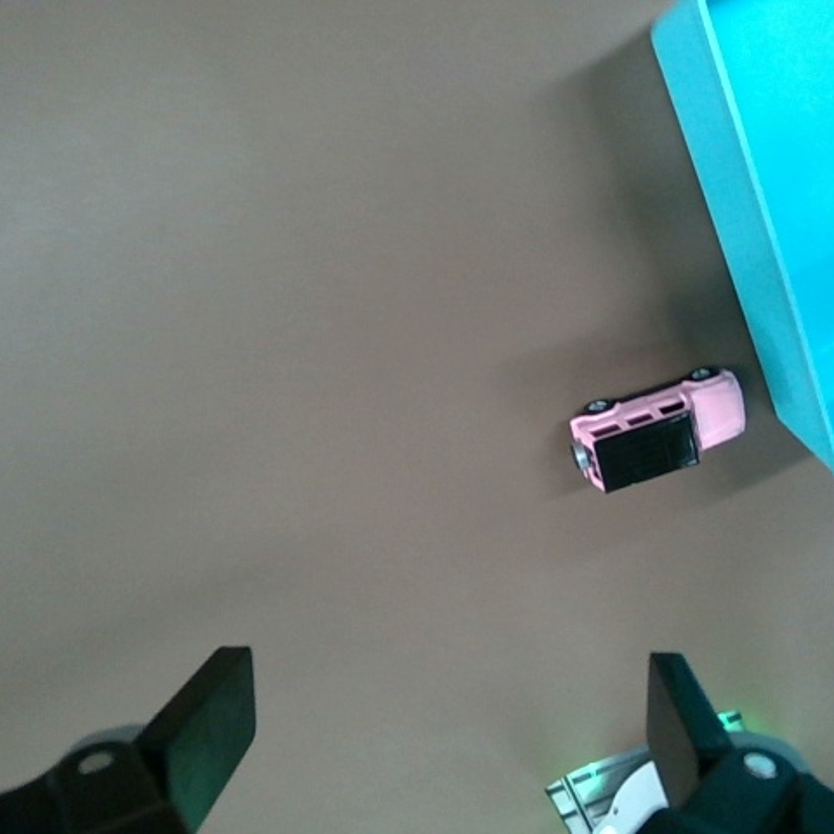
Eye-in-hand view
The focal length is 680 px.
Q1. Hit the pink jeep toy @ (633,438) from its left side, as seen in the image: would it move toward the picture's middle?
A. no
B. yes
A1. A. no

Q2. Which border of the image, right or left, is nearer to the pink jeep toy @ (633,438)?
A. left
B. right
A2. B. right

